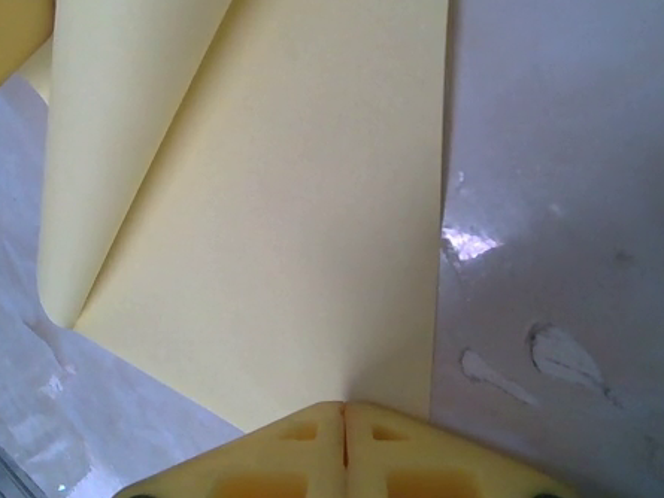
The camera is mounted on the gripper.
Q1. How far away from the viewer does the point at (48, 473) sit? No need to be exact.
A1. 222 millimetres.

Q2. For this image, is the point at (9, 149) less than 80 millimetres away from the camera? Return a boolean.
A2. False

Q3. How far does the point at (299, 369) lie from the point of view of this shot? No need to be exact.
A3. 100 millimetres.

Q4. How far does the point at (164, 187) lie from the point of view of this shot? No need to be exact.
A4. 110 millimetres.

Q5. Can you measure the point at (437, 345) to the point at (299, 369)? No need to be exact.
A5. 30 millimetres.

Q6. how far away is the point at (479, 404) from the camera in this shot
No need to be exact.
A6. 77 millimetres.

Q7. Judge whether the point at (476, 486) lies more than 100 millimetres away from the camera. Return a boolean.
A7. False

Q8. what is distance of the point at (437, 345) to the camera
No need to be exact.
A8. 78 millimetres.

